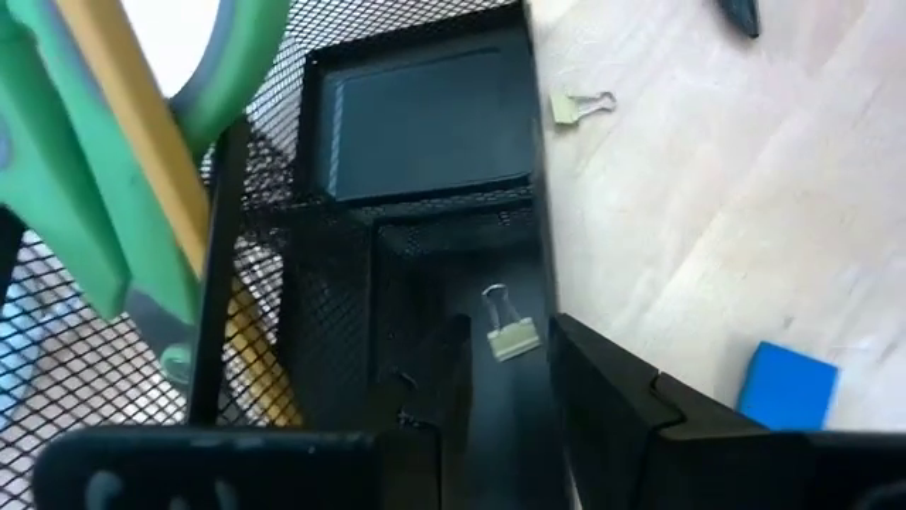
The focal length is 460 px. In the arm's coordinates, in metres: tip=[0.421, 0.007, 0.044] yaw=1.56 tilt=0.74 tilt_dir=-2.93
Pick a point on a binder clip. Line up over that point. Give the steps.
Binder clip: at (511, 337)
Going straight down, the gripper lands at: (516, 367)
Offset right in the image: about -0.001 m
Offset up in the image: about 0.010 m
Image right, in the arm's axes = (cos(yaw), sin(yaw)) = (cos(1.56), sin(1.56)) = (0.011, 1.000)
Image up, in the arm's axes = (-sin(yaw), cos(yaw)) = (-1.000, 0.011)
Move = offset right * image right + offset up * image up = -0.001 * (0.011, 1.000) + 0.010 * (-1.000, 0.011) = (-0.010, -0.001) m
Target = tip + move = (0.421, 0.007) + (-0.010, -0.001) = (0.411, 0.006) m
Length of the move = sqrt((-0.010)^2 + (-0.001)^2) = 0.010 m
Already lined up (within 0.02 m)? 0.010 < 0.02, so yes
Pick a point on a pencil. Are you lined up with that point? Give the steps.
Pencil: at (156, 169)
Going straight down, the gripper lands at: (516, 367)
Offset right in the image: about -0.048 m
Offset up in the image: about 0.018 m
Image right, in the arm's axes = (cos(yaw), sin(yaw)) = (cos(1.56), sin(1.56)) = (0.011, 1.000)
Image up, in the arm's axes = (-sin(yaw), cos(yaw)) = (-1.000, 0.011)
Move = offset right * image right + offset up * image up = -0.048 * (0.011, 1.000) + 0.018 * (-1.000, 0.011) = (-0.019, -0.048) m
Target = tip + move = (0.421, 0.007) + (-0.019, -0.048) = (0.402, -0.041) m
Length of the move = sqrt((-0.019)^2 + (-0.048)^2) = 0.052 m
Lined up (within 0.02 m)? 0.052 >= 0.02, so no
